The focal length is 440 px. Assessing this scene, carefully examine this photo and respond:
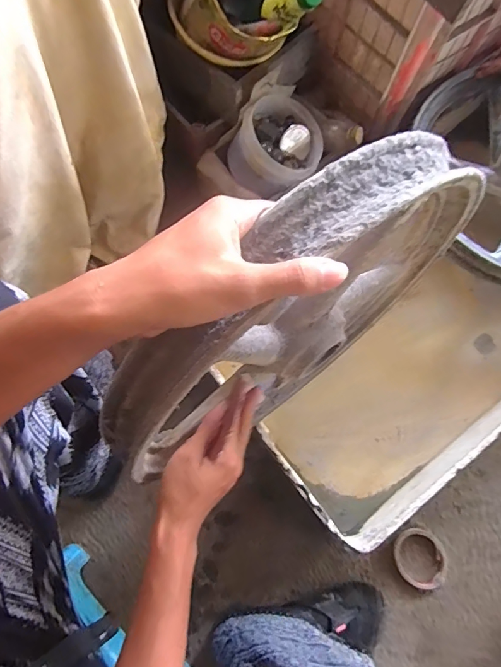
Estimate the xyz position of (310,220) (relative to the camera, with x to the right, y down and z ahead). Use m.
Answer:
(0.039, -0.075, 0.289)

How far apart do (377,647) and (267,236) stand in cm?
72.5

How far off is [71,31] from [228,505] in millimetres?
719

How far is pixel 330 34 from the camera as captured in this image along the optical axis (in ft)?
2.69

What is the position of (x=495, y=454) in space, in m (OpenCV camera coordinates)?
(0.445, 0.219, 0.794)

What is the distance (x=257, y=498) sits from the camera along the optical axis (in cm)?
77.2

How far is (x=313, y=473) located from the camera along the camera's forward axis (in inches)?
28.87

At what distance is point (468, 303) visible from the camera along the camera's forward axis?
2.674ft

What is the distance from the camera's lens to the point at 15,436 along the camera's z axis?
36.0 centimetres

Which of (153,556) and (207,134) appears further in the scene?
(207,134)

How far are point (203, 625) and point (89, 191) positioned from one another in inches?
28.08

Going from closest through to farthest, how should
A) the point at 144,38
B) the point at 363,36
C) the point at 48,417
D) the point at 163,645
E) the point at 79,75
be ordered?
the point at 163,645 < the point at 48,417 < the point at 79,75 < the point at 144,38 < the point at 363,36

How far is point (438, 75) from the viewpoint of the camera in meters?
0.81

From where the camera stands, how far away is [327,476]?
2.406 feet

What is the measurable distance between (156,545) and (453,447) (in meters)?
0.53

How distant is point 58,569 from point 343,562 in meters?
0.48

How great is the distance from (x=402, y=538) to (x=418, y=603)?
3.89 inches

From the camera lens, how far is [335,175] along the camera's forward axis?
0.29m

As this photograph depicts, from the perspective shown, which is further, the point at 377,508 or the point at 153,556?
the point at 377,508

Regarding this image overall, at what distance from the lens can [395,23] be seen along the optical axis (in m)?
0.70

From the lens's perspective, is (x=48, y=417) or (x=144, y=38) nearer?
(x=48, y=417)

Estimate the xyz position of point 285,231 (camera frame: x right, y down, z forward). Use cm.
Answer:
(2.3, -6.6, 28.5)

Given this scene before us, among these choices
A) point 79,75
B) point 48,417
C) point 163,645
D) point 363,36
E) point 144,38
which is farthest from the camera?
point 363,36
